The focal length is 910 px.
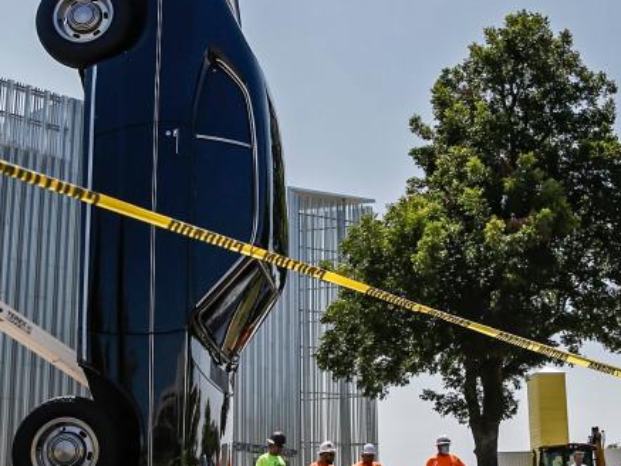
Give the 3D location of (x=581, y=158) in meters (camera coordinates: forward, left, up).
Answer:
(26.94, -8.19, 2.25)

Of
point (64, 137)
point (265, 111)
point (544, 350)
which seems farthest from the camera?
point (64, 137)

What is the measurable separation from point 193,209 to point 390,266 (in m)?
23.1

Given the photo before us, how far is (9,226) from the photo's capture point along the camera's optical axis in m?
29.5

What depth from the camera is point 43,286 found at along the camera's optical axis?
29993 mm

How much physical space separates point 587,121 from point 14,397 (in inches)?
785

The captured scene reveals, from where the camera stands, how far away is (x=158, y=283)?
3.68m

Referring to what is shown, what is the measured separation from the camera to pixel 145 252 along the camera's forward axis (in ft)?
12.2

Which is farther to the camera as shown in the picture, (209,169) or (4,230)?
(4,230)

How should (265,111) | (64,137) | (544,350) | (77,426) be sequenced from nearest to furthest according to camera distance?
(77,426) → (265,111) → (544,350) → (64,137)

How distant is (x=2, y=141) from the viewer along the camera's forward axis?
2990cm

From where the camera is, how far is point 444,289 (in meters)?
25.2

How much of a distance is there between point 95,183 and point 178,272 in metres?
0.54

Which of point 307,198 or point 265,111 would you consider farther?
point 307,198

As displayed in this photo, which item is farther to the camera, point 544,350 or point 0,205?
point 0,205

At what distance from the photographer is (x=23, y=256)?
2969cm

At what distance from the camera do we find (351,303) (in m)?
27.5

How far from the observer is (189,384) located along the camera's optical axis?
143 inches

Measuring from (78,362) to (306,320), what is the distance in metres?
35.9

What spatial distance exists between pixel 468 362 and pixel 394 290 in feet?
9.81

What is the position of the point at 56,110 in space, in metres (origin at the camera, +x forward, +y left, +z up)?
(31.15, 8.38, 4.04)

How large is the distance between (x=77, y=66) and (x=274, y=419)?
3434 cm

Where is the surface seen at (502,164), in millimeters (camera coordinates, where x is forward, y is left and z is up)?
(27371, -5848, 2092)
